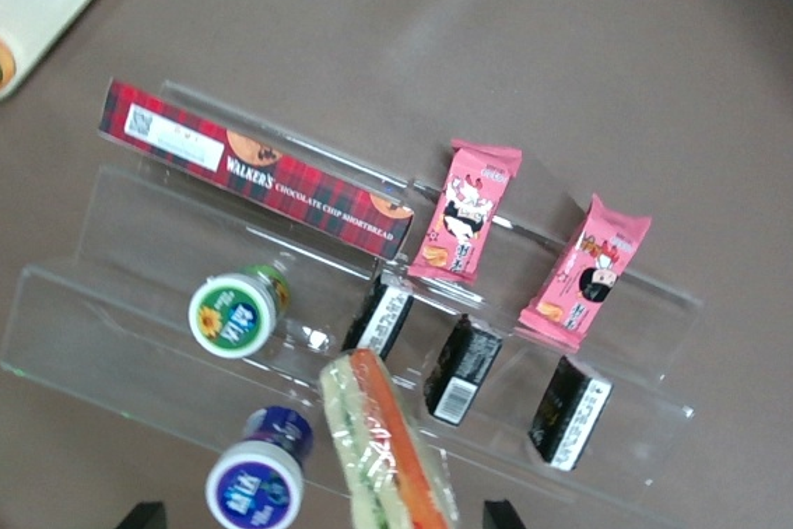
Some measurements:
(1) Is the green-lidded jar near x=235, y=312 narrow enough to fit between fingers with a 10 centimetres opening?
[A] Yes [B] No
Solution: A
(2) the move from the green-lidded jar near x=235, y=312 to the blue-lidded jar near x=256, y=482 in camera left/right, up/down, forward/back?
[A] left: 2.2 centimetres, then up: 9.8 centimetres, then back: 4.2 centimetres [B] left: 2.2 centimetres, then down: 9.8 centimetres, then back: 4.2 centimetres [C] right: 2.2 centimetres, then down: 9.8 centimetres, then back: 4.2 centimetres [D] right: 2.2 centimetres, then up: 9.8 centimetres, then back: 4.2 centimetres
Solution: C
